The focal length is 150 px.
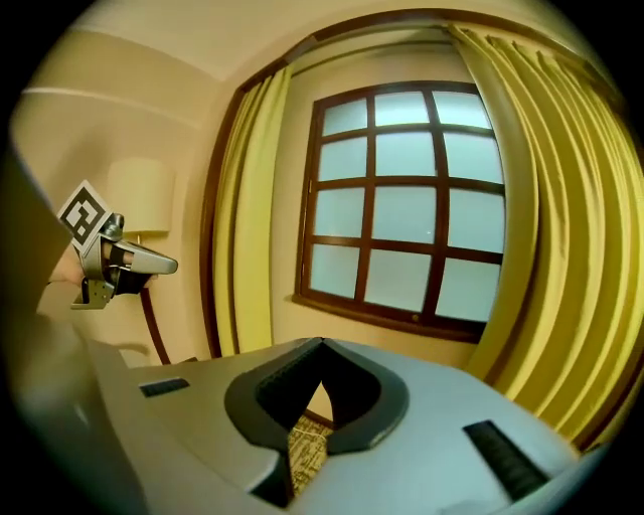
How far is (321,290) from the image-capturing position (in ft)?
2.326

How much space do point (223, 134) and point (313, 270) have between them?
0.876 meters

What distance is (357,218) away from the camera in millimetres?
607

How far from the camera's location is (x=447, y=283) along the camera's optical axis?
463mm

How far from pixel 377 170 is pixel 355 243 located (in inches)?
12.55

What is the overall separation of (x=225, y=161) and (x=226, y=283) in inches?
24.14

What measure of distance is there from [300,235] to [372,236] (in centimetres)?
34.0

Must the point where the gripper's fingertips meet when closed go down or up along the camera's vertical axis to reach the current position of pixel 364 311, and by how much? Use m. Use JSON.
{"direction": "down", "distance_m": 0.167}

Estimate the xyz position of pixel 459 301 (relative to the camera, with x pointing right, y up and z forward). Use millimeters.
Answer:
(499, -157, 442)

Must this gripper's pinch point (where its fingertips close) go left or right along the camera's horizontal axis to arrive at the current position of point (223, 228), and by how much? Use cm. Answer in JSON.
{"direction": "left", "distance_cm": 45.4}

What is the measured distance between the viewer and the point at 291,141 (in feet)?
2.384

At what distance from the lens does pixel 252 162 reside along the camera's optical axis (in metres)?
0.580

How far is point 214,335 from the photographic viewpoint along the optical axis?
0.715 meters

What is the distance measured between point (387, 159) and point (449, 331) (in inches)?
28.04

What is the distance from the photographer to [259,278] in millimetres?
721

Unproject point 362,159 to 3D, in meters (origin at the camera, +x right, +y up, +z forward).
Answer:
(0.164, 0.426, 0.573)

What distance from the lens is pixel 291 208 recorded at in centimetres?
74.1

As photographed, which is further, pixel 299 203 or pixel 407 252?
pixel 299 203

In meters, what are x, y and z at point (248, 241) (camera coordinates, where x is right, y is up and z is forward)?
(-0.346, 0.077, 0.644)

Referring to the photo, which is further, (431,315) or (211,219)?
(211,219)

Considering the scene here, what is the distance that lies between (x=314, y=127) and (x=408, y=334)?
107.1 cm

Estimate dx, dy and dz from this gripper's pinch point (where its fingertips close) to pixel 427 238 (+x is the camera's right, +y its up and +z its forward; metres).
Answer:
(0.381, 0.126, 0.383)

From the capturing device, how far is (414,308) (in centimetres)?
52.3

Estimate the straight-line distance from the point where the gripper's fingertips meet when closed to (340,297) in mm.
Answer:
569

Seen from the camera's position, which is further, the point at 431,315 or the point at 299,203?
the point at 299,203
